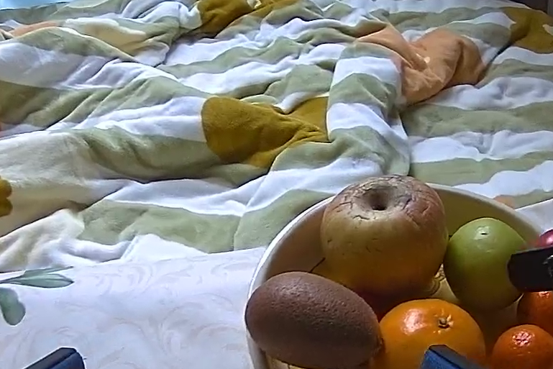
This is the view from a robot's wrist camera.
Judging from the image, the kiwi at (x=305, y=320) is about 6.2 cm long.
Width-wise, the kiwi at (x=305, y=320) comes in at 4.0 cm.
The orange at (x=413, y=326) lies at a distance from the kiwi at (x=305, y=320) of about 5.1 cm.
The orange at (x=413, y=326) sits 23.2 cm from the camera.
